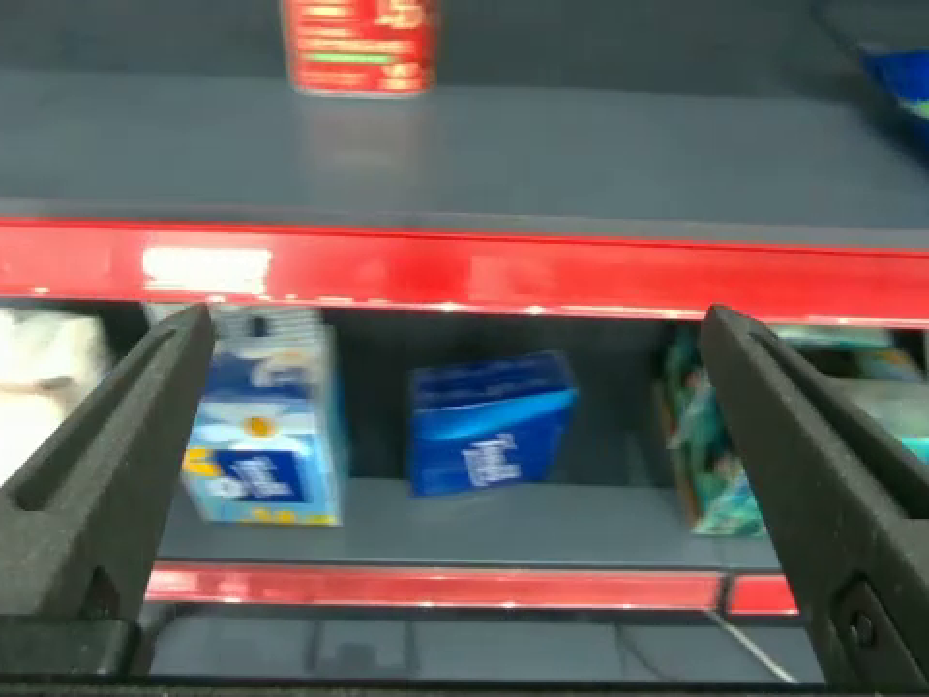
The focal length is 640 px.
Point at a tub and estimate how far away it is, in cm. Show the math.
Location: (364, 45)
Edges: (285, 48), (432, 48)
Span in pixels = 432 - 285 = 147 px
True span: about 8.5 cm
Distance from the camera = focal length * true span / span in pixels = 640 * 8.5 / 147 = 37.0 cm
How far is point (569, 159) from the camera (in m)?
0.345
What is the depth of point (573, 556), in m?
0.633
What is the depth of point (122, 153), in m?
0.346
